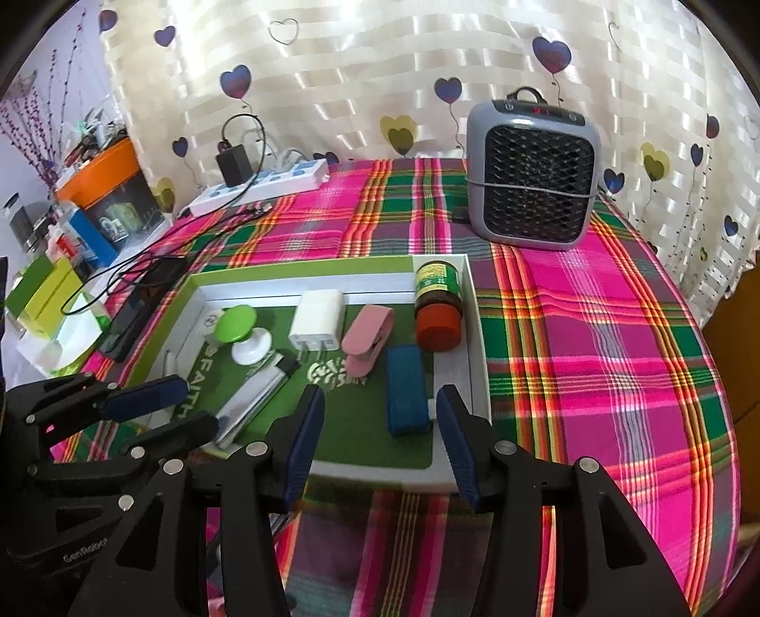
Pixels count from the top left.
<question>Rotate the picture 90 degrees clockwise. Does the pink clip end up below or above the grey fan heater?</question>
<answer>above</answer>
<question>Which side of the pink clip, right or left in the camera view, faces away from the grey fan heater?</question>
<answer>left</answer>
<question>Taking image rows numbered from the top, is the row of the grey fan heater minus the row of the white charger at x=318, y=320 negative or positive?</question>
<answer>negative</answer>
